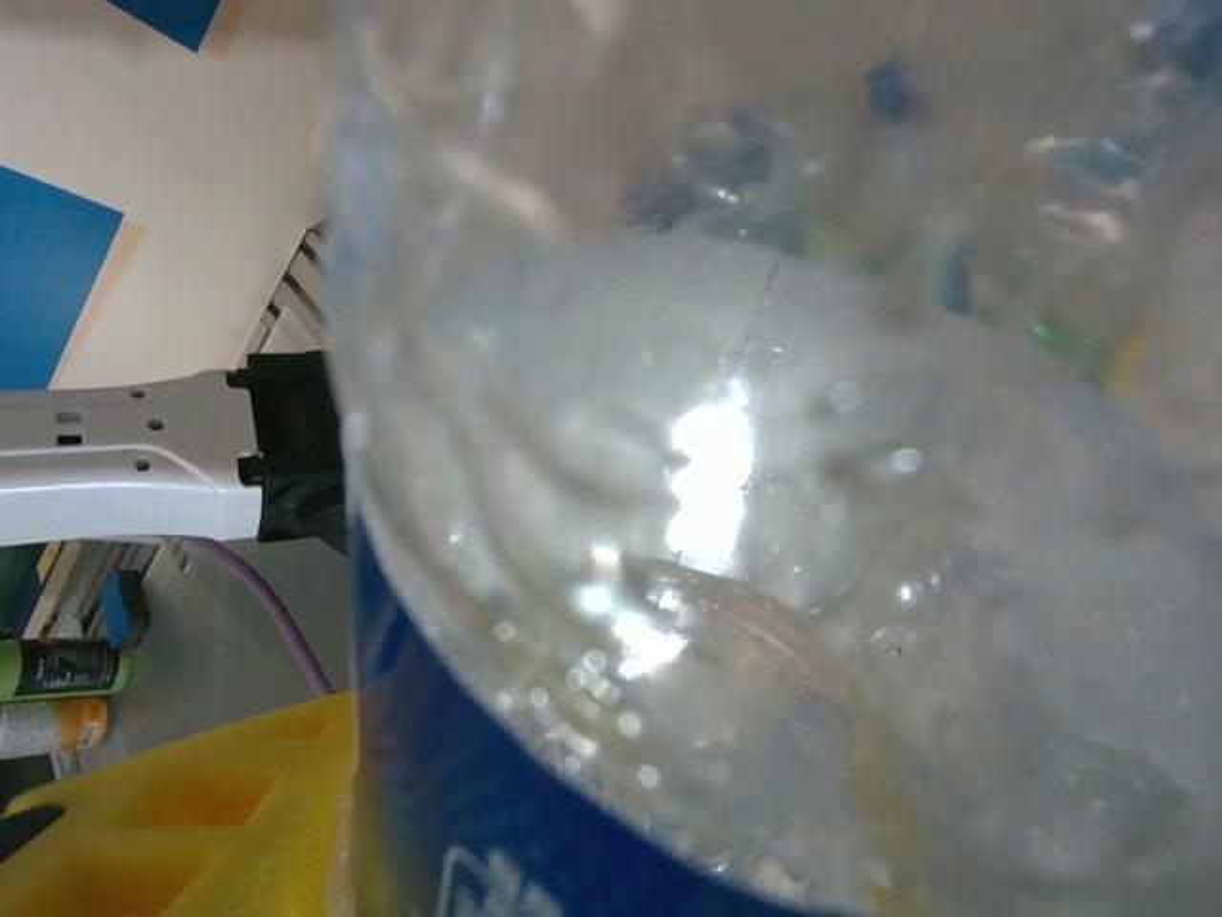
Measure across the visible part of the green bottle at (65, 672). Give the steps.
Real size ~ 4.7 cm
Endpoints: (65, 640), (65, 696)
Size in the image = 696 - 640 = 56 px
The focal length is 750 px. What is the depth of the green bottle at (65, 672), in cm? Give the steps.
Distance = focal length * real size / size in the image = 750 * 4.7 / 56 = 62.9 cm
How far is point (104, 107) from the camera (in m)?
0.489
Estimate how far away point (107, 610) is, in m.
0.697
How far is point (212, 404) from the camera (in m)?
0.321
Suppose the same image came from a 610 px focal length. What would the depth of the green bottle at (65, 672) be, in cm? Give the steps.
Distance = focal length * real size / size in the image = 610 * 4.7 / 56 = 51.2 cm
